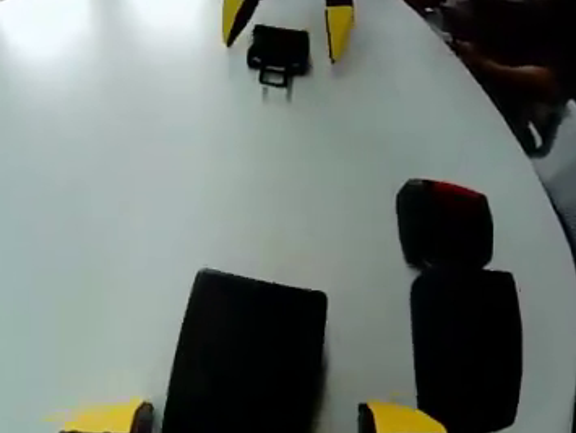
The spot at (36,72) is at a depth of 24.1 centimetres.
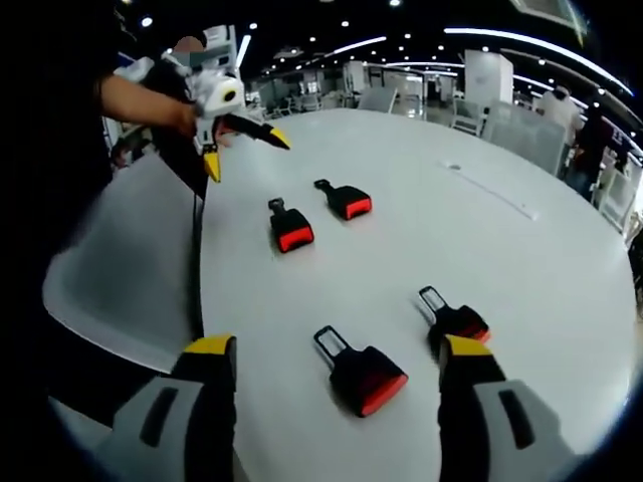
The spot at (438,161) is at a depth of 49.8 centimetres.
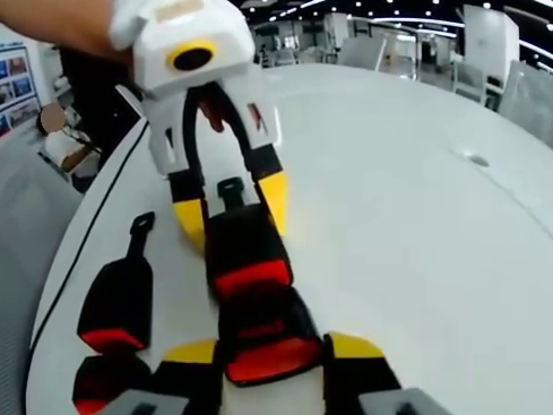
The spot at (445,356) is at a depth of 9.5 centimetres.
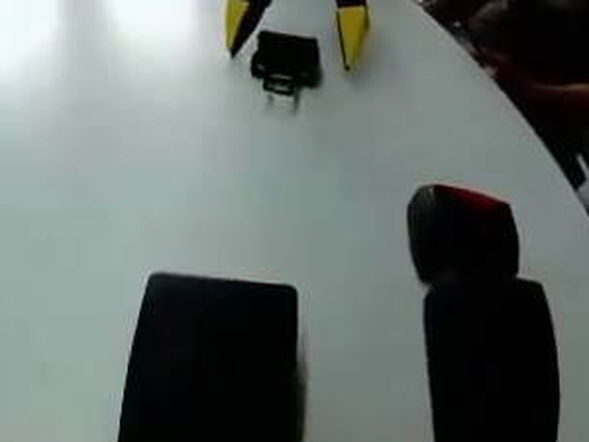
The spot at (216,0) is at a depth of 43.8 centimetres.
